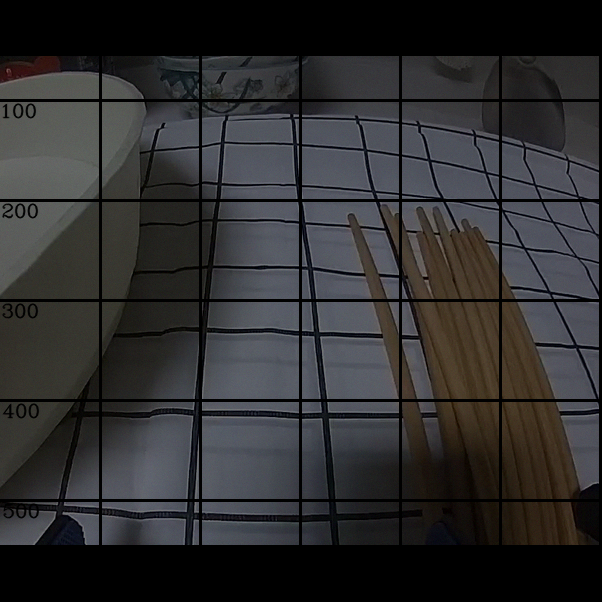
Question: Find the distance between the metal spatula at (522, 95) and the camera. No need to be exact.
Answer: It's about 32 cm away.

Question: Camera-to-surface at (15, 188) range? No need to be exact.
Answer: That's 21 cm.

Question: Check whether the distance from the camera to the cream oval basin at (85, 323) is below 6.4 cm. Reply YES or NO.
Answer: NO

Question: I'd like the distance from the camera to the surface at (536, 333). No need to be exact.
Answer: Approximately 20 cm.

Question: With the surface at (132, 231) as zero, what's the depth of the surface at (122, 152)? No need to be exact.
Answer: Approximately -3 cm.

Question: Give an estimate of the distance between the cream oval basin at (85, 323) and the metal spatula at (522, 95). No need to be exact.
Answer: Looks like 38 cm.

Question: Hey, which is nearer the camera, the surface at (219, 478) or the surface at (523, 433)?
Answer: Closer: the surface at (219, 478)

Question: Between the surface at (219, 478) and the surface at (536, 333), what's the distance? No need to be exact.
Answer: About 17 cm, straight-line.

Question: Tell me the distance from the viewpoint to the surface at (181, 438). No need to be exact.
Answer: The camera is 14 cm from the surface at (181, 438).

